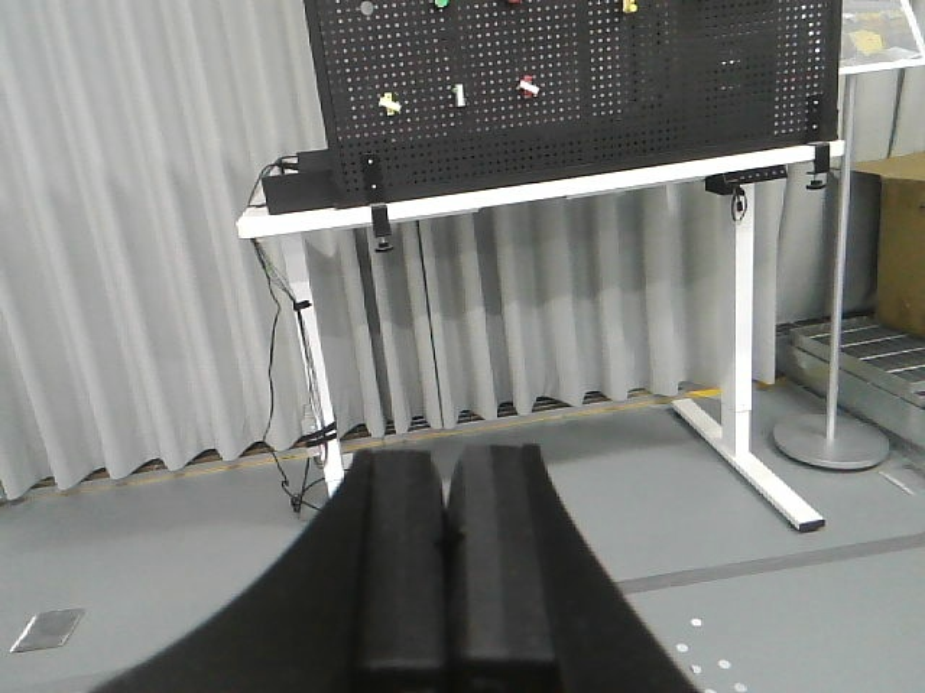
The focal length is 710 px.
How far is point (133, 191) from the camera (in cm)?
193.9
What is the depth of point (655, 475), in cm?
185.8
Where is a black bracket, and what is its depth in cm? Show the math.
Pixel: (370, 162)
Endpoints: (369, 154), (385, 251)
Size in pixels = √((385 − 369)² + (251 − 154)²) = 98 px
Physical size ≈ 17.6 cm
Depth = focal length × physical size ÷ size in pixels = 710 × 17.6 ÷ 98 = 127.5 cm
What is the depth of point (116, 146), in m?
1.893
